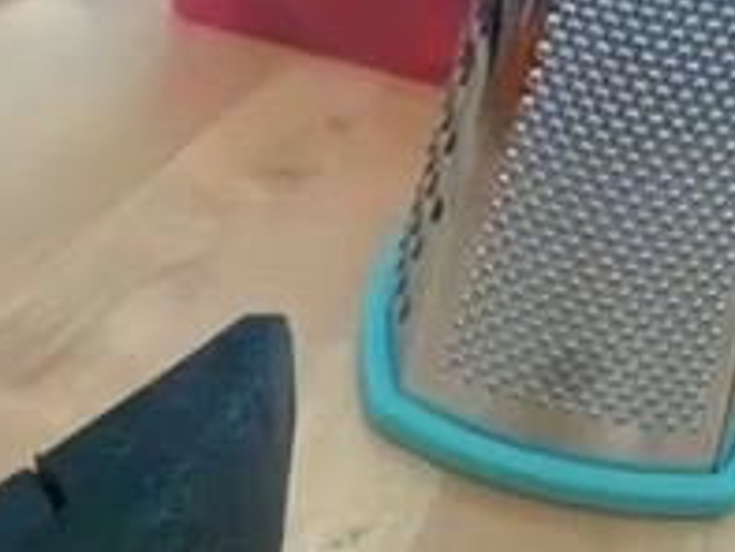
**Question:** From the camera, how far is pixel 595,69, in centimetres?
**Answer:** 28.1 centimetres

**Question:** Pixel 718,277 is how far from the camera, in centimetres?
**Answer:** 30.3 centimetres

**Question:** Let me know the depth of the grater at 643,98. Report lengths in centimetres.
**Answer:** 28.2 centimetres

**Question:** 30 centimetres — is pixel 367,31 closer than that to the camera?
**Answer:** no

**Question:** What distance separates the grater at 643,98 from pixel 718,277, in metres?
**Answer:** 0.052 metres

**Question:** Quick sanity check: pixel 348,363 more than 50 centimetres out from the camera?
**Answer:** no

